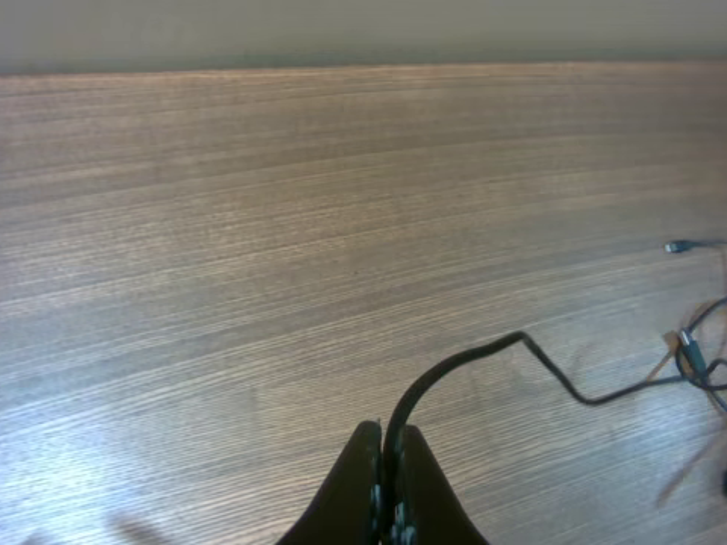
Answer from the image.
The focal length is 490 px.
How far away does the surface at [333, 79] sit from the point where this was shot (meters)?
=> around 0.46 m
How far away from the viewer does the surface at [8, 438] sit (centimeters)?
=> around 31 cm
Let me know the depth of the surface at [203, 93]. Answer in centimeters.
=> around 43 cm
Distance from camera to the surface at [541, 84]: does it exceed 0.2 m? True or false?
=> true
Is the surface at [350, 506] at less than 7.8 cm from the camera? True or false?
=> true
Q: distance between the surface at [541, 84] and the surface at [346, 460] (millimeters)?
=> around 523 mm
